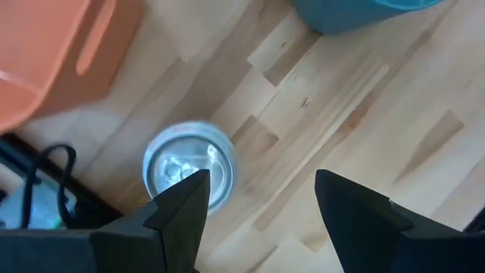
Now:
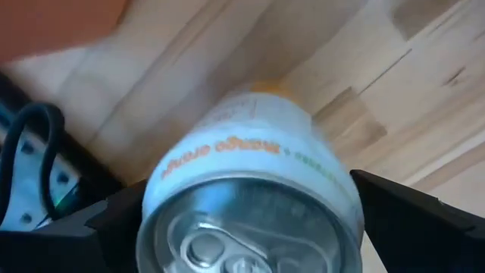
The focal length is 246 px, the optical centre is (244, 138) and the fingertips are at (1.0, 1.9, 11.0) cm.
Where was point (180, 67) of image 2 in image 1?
[147, 115]
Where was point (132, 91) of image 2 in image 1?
[114, 136]
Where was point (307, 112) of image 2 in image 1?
[229, 133]
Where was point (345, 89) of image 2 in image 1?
[249, 116]
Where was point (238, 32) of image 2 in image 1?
[181, 91]
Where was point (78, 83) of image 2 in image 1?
[74, 134]
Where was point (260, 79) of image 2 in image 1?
[198, 117]
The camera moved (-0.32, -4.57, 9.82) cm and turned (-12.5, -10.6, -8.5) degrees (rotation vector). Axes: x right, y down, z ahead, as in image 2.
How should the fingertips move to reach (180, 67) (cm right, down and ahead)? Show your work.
In image 1: (147, 115)
Lens distortion: small
Corrected for the turn = (147, 115) rotated by (12.5, 10.6, 8.5) degrees = (201, 51)
Disparity in x = 201 − 180 = 21 px
Pixels from centre = 201 − 244 = -43 px
Depth = (focal length × move right − pixels from centre × move ahead) ÷ disparity = (246 × (-0.32) − (-43) × 9.82) ÷ 21 = (-78.72 − (-422.26)) ÷ 21 = 343.54 ÷ 21 = 16.4 cm
Right of the camera = (x − centre x) × depth ÷ focal length = (180 − 244) × 16.4 ÷ 246 = -4.3 cm
Down from the camera = (y − centre y) × depth ÷ focal length = (67 − 138) × 16.4 ÷ 246 = -4.7 cm
Offset = (right, down, depth) − fingertips = (-4.3, -4.7, 16.4) − (1.0, 1.9, 11.0) = (-5.3, -6.6, 5.4) cm
If I closed now, would that point be between the fingertips? no
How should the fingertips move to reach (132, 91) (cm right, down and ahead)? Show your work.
In image 1: (114, 136)
Lens distortion: small
Corrected for the turn = (114, 136) rotated by (12.5, 10.6, 8.5) degrees = (170, 68)
Disparity in x = 170 − 132 = 38 px
Pixels from centre = 170 − 244 = -74 px
Depth = (focal length × move right − pixels from centre × move ahead) ÷ disparity = (246 × (-0.32) − (-74) × 9.82) ÷ 38 = (-78.72 − (-726.68)) ÷ 38 = 647.96 ÷ 38 = 17.1 cm
Right of the camera = (x − centre x) × depth ÷ focal length = (132 − 244) × 17.1 ÷ 246 = -7.8 cm
Down from the camera = (y − centre y) × depth ÷ focal length = (91 − 138) × 17.1 ÷ 246 = -3.3 cm
Offset = (right, down, depth) − fingertips = (-7.8, -3.3, 17.1) − (1.0, 1.9, 11.0) = (-8.8, -5.2, 6.1) cm
If I closed now, would that point be between the fingertips? no
